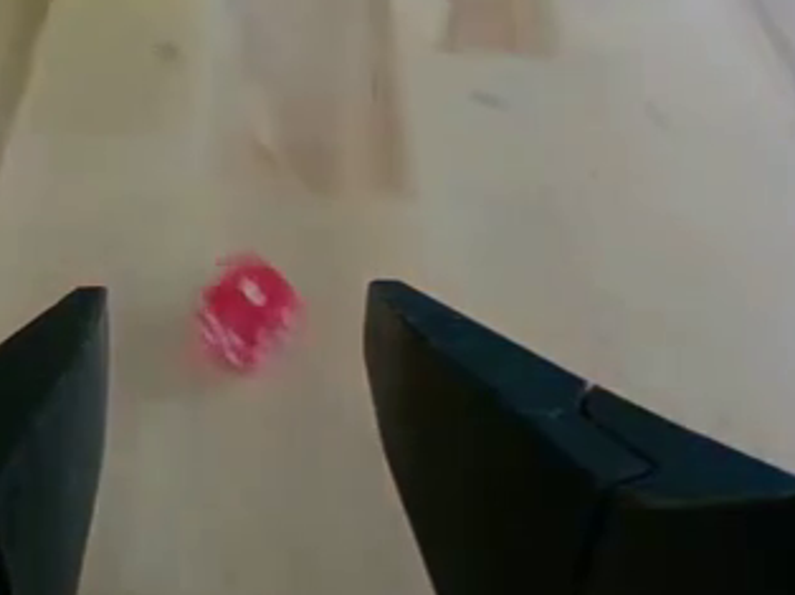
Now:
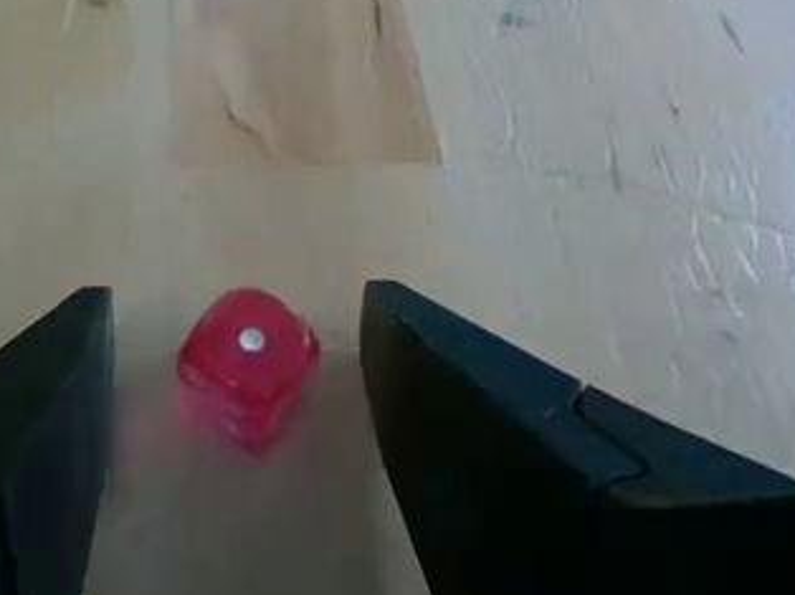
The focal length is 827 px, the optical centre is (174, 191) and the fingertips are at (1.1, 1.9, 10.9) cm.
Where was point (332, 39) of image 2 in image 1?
[342, 99]
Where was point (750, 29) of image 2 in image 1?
[678, 121]
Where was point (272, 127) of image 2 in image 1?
[287, 160]
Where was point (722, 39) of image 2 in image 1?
[653, 125]
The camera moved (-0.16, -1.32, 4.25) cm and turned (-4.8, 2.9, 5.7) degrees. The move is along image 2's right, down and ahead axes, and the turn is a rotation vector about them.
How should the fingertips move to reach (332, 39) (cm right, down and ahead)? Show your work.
In image 1: (342, 99)
Lens distortion: small
Without the rotation = (342, 99) rotated by (4.8, -2.9, -5.7) degrees = (287, 15)
Parallax in x = 287 − 332 = -45 px
Pixels from centre = 287 − 174 = 113 px
Depth = (focal length × move right − pixels from centre × move ahead) ÷ parallax = (827 × (-0.16) − 113 × 4.25) ÷ (-45) = (-132.32 − 480.25) ÷ (-45) = -612.57 ÷ (-45) = 13.6 cm
Right of the camera = (x − centre x) × depth ÷ focal length = (332 − 174) × 13.6 ÷ 827 = 2.6 cm
Down from the camera = (y − centre y) × depth ÷ focal length = (39 − 191) × 13.6 ÷ 827 = -2.5 cm
From the fingertips = (right, down, depth) − fingertips = (2.6, -2.5, 13.6) − (1.1, 1.9, 10.9) = (1.5, -4.4, 2.7) cm
Between the fingers? no
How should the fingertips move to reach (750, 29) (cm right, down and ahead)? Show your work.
In image 1: (678, 121)
Lens distortion: small
Without the rotation = (678, 121) rotated by (4.8, -2.9, -5.7) degrees = (616, 7)
Parallax in x = 616 − 750 = -134 px
Pixels from centre = 616 − 174 = 442 px
Depth = (focal length × move right − pixels from centre × move ahead) ÷ parallax = (827 × (-0.16) − 442 × 4.25) ÷ (-134) = (-132.32 − 1878.5) ÷ (-134) = -2010.82 ÷ (-134) = 15.0 cm
Right of the camera ≈ 10.6 cm
Down from the camera ≈ -3.0 cm
From the fingertips = (right, down, depth) − fingertips = (10.6, -3.0, 15.0) − (1.1, 1.9, 10.9) = (9.5, -4.9, 4.1) cm
Between the fingers? no
